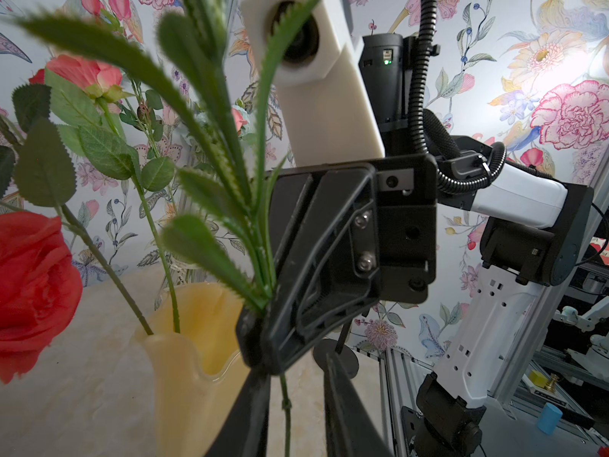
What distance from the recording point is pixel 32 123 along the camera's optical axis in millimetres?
149

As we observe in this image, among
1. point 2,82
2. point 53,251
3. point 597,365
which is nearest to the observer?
point 53,251

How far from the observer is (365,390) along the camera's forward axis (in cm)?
57.5

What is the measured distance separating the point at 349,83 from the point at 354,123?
17 mm

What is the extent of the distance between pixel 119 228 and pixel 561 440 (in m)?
1.181

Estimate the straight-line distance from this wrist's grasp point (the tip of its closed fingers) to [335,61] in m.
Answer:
0.110

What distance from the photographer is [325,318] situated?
0.099 metres

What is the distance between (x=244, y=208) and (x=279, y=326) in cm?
3.4

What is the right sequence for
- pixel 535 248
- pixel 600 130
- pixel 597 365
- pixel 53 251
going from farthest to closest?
1. pixel 597 365
2. pixel 600 130
3. pixel 535 248
4. pixel 53 251

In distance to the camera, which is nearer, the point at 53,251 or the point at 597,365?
the point at 53,251

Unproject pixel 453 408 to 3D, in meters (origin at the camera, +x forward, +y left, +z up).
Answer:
(0.399, -0.225, -0.255)

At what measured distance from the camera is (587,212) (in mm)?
312

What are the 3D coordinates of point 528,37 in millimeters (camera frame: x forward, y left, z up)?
(604, -525, 420)

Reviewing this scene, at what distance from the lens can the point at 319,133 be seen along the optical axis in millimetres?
125

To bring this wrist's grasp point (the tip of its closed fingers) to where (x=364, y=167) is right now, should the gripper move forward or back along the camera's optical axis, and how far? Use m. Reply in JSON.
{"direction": "forward", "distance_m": 0.022}

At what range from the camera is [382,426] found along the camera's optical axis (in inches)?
19.64

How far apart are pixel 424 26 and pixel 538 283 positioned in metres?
0.349

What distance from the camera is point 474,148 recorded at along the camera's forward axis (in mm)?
217

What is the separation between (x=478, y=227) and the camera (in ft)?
2.237

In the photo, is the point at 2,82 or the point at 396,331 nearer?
the point at 2,82

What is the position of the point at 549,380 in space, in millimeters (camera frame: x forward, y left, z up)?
(816, -753, -437)

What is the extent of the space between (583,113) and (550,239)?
1.691 ft

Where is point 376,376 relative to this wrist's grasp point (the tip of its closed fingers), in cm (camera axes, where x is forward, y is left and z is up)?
(53.4, -17.5, -28.4)

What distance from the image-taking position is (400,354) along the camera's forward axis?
75.2 centimetres

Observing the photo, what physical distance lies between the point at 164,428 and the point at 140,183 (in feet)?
0.793

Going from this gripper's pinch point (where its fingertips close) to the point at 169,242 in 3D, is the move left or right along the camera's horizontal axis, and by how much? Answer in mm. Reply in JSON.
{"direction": "left", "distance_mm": 27}

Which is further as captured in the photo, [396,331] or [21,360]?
[396,331]
